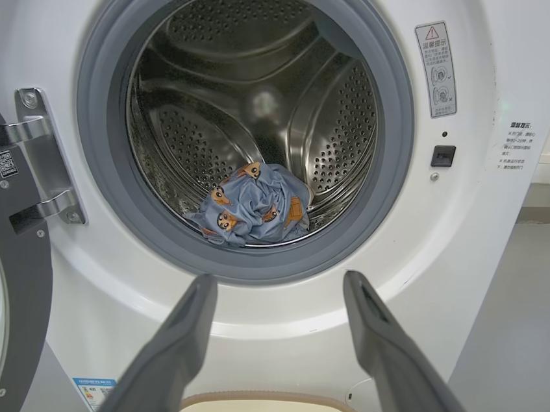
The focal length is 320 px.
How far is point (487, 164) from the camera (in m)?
0.307
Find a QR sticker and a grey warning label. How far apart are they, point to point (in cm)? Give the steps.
QR sticker: at (6, 164), depth ≈ 25.6 cm
Grey warning label: at (436, 69), depth ≈ 28.0 cm
Offset across the image ≈ 37.8 cm
Depth offset = 28.0 - 25.6 = 2.4 cm
Straight-line distance = sqrt(offset across the image^2 + depth offset^2) = sqrt(37.8^2 + 2.4^2) = 37.9 cm
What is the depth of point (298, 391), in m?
0.474
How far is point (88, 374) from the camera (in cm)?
44.3
